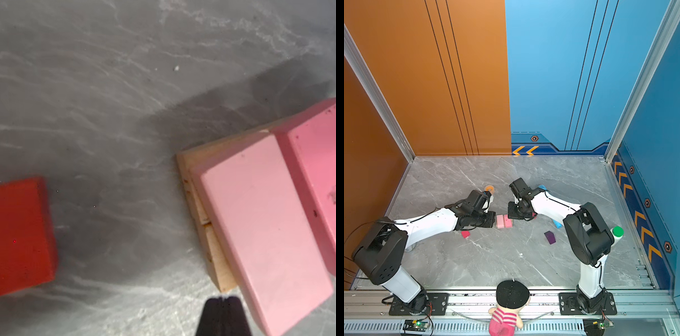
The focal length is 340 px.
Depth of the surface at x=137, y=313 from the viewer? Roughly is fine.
approx. 0.14m
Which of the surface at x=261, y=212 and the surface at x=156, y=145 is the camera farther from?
the surface at x=156, y=145
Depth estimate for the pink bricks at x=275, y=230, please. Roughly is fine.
approx. 0.12m
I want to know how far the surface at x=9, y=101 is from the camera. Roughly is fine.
approx. 0.12m
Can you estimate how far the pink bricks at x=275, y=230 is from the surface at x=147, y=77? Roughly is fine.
approx. 0.07m
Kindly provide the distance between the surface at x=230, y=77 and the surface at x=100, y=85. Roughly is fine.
approx. 0.05m
